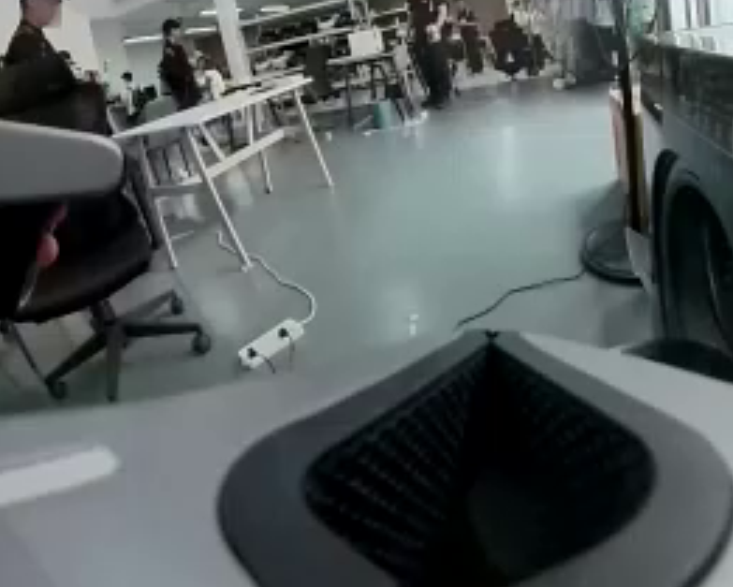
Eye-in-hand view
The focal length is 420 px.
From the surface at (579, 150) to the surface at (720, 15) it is 1.23 metres.
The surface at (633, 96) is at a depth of 1.07 metres.
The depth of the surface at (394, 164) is 2.95 metres.
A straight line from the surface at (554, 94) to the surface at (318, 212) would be 2.71 metres long.
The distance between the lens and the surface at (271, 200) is 2.92 metres.
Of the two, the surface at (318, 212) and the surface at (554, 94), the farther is the surface at (554, 94).
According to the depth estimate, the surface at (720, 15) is 1.47 metres from the camera.
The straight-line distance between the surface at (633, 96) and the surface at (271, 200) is 2.38 metres.
